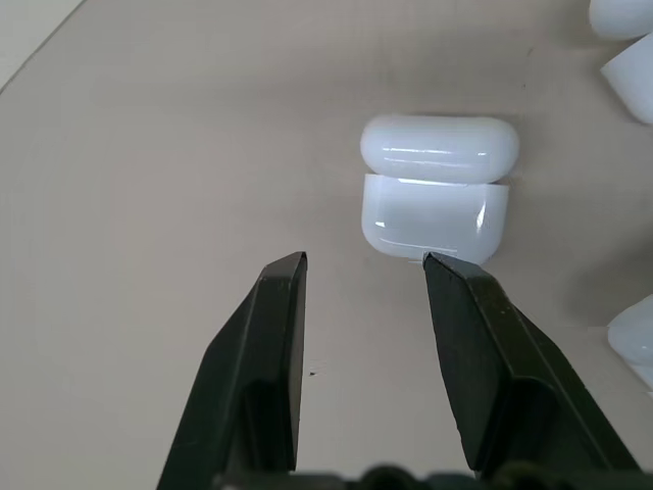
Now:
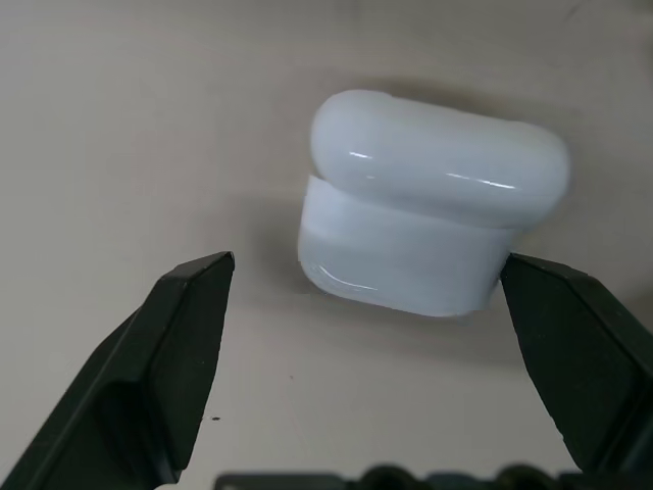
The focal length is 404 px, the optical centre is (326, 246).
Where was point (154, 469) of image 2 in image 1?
on the gripper
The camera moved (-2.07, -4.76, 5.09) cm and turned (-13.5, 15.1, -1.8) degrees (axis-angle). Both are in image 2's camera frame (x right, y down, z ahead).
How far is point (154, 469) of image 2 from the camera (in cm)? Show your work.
Match in image 1: it moves with the camera, so can't triangulate
Estimated depth ≈ 6.6 cm
